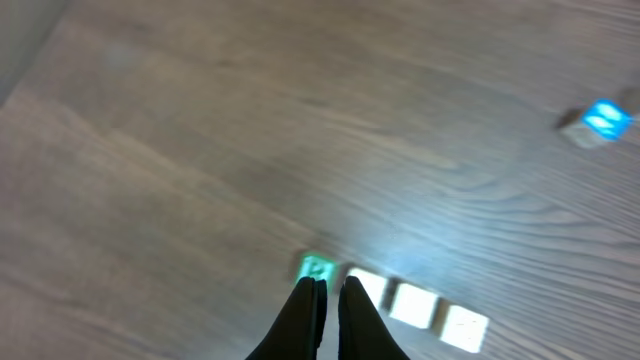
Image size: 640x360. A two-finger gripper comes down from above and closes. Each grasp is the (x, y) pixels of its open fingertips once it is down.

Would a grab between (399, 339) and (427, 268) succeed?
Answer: Yes

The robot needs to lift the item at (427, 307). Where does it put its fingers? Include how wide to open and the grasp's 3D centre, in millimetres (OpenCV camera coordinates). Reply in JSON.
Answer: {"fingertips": [[402, 334], [418, 269]], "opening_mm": 59, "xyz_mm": [81, 110, 294]}

